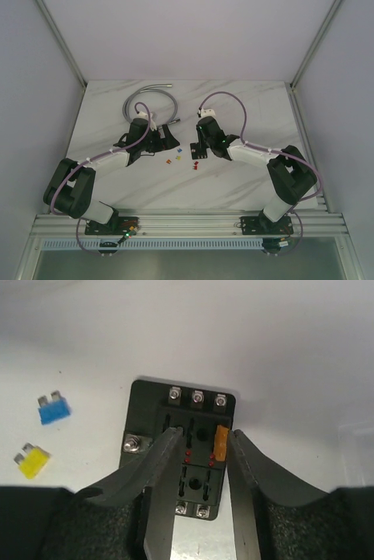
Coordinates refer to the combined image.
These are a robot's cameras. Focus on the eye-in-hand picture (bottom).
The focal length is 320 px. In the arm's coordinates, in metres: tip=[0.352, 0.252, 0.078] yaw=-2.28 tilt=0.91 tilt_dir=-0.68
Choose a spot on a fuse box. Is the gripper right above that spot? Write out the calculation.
Fuse box: at (192, 480)
Where the gripper would land: (203, 429)
Offset right in the image ≈ -0.007 m
Offset up in the image ≈ -0.031 m
Image right, in the arm's axes = (cos(yaw), sin(yaw)) = (cos(-2.28), sin(-2.28)) = (-0.651, -0.759)
Image up, in the arm's axes = (-sin(yaw), cos(yaw)) = (0.759, -0.651)
Move = offset right × image right + offset up × image up = -0.007 × (-0.651, -0.759) + (-0.031) × (0.759, -0.651) = (-0.019, 0.025) m
Goal = tip + move = (0.352, 0.252) + (-0.019, 0.025) = (0.333, 0.277) m
Length of the move = √((-0.019)² + 0.025²) = 0.031 m
Lined up (within 0.02 m)? 0.031 ≥ 0.02, so no
